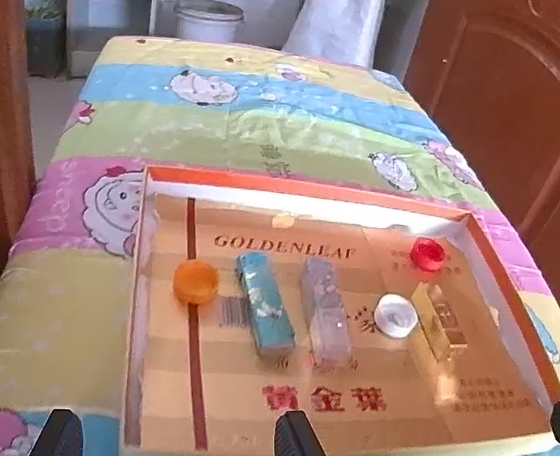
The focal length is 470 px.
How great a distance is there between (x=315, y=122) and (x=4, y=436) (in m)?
0.472

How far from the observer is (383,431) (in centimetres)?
24.3

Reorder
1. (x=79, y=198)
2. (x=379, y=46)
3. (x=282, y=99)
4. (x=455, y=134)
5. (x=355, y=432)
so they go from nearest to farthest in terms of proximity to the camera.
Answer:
1. (x=355, y=432)
2. (x=79, y=198)
3. (x=282, y=99)
4. (x=455, y=134)
5. (x=379, y=46)

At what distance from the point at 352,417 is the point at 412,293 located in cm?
14.0

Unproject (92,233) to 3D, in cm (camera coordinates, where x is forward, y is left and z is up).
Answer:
(32.6, 13.6, -0.2)

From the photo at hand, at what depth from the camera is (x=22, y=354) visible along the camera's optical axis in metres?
0.234

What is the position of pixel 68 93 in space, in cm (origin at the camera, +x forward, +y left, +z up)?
(161.3, 77.1, 53.3)

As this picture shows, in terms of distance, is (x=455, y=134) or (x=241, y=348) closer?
(x=241, y=348)

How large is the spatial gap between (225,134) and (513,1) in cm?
77.7

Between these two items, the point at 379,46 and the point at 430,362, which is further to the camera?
the point at 379,46

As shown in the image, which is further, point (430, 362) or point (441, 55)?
point (441, 55)

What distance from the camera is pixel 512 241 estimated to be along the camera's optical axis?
0.484 meters

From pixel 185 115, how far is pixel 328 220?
210 millimetres

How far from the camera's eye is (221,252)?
0.339m

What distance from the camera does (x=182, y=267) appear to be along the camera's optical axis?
0.301 metres

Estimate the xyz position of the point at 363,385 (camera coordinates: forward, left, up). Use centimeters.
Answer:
(27.5, -5.3, -9.4)

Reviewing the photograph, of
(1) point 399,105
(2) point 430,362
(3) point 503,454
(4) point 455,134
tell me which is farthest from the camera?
(4) point 455,134

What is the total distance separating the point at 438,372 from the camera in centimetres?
30.1

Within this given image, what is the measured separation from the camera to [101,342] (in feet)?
0.841

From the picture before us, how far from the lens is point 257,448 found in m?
0.211

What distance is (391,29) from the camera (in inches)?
62.09

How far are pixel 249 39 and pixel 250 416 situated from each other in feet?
7.029

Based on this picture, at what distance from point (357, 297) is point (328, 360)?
0.229 feet
